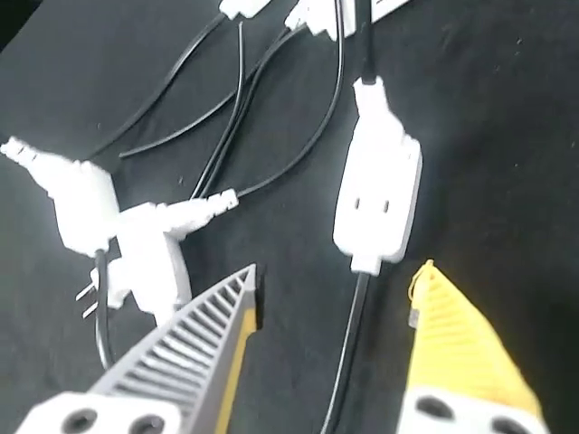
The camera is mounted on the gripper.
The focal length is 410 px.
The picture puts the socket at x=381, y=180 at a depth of 16.4 cm.
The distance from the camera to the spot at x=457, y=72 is 18.7 cm.
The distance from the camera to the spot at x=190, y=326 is 10.0 cm.
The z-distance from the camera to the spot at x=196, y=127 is 24.2 cm.
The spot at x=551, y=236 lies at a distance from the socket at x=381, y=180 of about 6.6 cm.
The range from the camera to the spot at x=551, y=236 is 15.4 cm.
